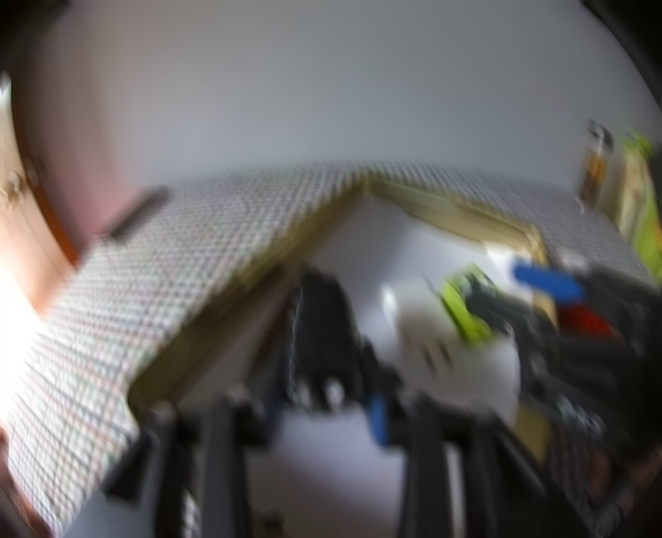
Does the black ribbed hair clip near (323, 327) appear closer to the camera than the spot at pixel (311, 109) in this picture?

Yes

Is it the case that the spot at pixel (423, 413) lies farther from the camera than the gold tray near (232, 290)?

No

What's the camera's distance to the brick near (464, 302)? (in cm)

Around 13.3 centimetres

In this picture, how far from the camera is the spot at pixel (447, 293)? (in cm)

Around 14.5 centimetres

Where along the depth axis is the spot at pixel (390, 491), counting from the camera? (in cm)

Around 9.1 centimetres

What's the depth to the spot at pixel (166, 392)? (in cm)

Around 11.8 centimetres

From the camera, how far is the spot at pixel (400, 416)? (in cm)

Around 6.8 centimetres

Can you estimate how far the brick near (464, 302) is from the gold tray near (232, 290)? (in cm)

Around 14.0 centimetres

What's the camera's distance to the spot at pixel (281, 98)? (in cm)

Around 31.8 centimetres

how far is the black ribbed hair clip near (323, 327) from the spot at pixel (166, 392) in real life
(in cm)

Around 10.8 centimetres

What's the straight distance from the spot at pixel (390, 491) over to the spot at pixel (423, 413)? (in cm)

Around 7.1 centimetres

